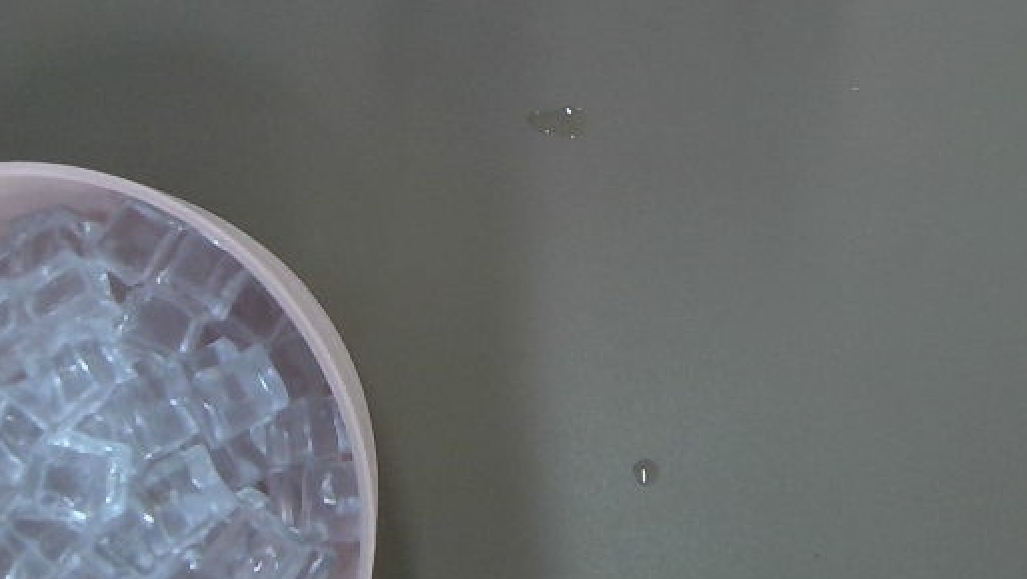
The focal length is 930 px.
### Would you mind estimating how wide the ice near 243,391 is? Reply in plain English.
My estimate is 2.7 cm.

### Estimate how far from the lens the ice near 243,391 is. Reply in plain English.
It's about 29.8 cm away.

